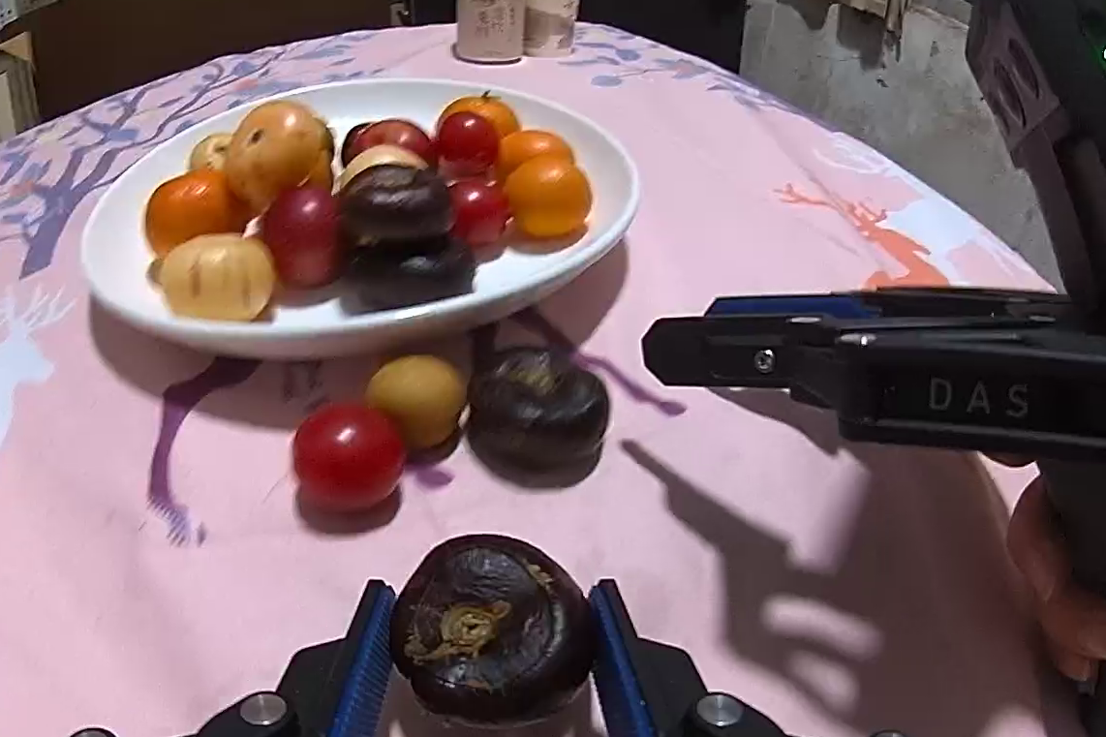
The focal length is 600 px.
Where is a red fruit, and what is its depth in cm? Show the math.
Location: (346, 456)
Edges: (291, 466), (406, 450)
Size in pixels = sqrt((406 - 291)^2 + (466 - 450)^2) = 116 px
Physical size ≈ 3.1 cm
Depth = focal length * physical size / size in pixels = 600 * 3.1 / 116 = 16.0 cm
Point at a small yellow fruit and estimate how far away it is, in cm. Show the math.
Location: (415, 398)
Edges: (391, 360), (454, 435)
Size in pixels = sqrt((454 - 391)^2 + (435 - 360)^2) = 98 px
Physical size ≈ 2.9 cm
Depth = focal length * physical size / size in pixels = 600 * 2.9 / 98 = 17.8 cm
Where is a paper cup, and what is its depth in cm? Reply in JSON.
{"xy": [550, 14], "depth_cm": 46.9}
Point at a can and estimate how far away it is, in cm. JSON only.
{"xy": [489, 17], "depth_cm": 44.5}
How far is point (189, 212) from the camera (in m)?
0.202
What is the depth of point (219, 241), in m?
0.181
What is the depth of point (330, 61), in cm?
47.7
